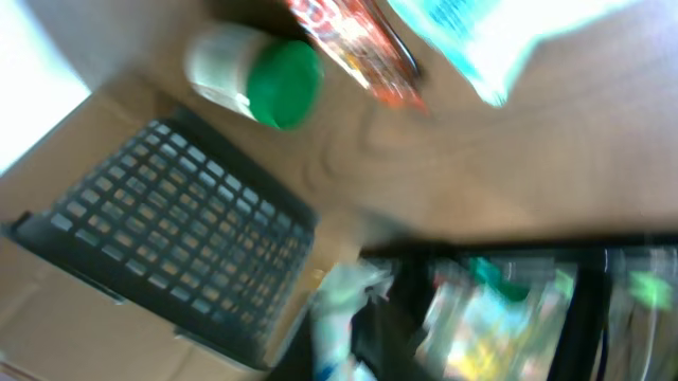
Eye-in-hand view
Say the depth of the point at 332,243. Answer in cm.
79.0 cm
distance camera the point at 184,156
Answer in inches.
20.6 in
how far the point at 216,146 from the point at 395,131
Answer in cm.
35.5 cm
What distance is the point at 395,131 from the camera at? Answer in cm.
29.6 cm
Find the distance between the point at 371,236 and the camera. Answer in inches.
23.0 in
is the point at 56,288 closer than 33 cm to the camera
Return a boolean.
false
